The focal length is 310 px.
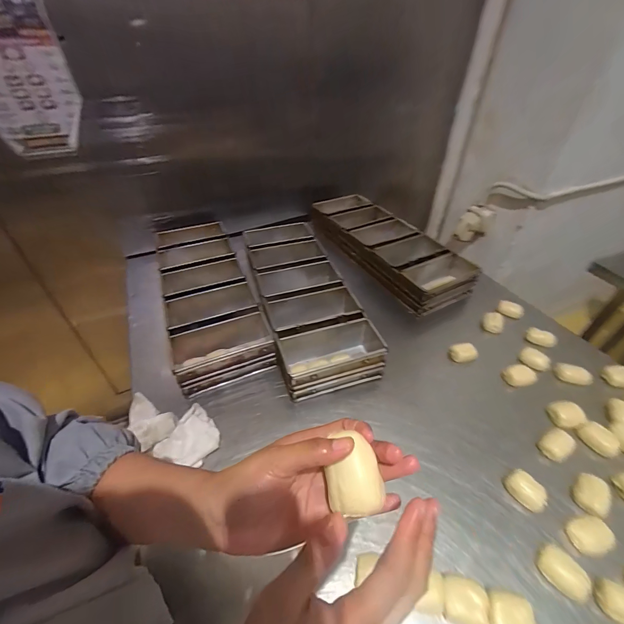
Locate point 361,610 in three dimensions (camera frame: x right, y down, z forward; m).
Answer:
(0.029, 0.173, 0.179)

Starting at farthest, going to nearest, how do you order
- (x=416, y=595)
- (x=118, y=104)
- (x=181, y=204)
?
(x=181, y=204) → (x=118, y=104) → (x=416, y=595)

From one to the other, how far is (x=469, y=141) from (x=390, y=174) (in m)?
0.408

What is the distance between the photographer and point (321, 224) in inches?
44.14

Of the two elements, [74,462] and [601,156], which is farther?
[601,156]

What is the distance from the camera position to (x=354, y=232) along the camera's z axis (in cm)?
101.4

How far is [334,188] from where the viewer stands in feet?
5.195

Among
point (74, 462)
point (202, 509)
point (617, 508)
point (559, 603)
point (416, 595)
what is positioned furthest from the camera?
point (617, 508)

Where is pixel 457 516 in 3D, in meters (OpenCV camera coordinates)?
(0.233, 0.328, 0.494)

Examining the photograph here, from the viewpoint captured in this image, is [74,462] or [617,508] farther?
[617,508]

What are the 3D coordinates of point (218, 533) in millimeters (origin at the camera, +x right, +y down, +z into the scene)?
(-67, 159, 222)

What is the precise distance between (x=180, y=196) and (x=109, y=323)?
56.8cm

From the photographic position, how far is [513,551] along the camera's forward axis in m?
0.461

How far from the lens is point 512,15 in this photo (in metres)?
0.939

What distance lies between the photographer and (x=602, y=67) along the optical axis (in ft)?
3.191

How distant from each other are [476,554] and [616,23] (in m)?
1.422

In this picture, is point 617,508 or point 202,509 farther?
point 617,508

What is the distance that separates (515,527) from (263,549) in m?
0.472

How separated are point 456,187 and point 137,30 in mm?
1257

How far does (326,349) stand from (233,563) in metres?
0.410

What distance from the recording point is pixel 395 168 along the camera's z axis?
1579mm

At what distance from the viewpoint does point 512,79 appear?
1060 millimetres

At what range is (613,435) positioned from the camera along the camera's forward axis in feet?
1.833
